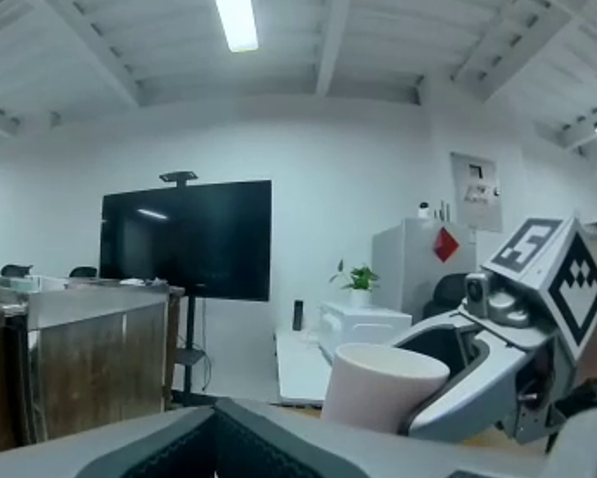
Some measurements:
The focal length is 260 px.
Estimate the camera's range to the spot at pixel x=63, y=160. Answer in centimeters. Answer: 196.7 cm
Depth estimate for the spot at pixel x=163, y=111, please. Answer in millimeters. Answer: 2142 mm
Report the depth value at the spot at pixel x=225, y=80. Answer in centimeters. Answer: 223.6 cm
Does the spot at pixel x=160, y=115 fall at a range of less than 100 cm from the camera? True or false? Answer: false
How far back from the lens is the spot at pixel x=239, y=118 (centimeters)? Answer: 219.1 cm
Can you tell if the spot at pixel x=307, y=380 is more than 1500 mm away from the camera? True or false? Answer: false
